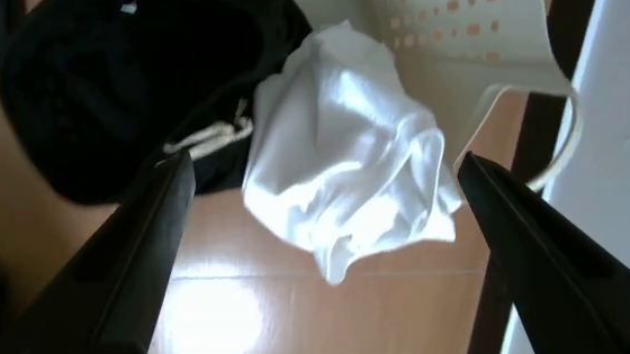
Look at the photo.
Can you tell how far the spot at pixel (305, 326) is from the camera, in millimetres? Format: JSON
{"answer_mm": 811}

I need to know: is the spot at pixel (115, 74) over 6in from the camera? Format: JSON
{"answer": true}

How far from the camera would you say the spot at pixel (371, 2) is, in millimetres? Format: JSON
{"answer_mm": 596}

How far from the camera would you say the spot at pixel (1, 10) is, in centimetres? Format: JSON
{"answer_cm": 53.2}

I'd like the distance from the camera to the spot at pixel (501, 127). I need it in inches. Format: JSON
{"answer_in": 31.0}

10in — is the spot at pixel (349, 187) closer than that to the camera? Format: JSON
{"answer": false}

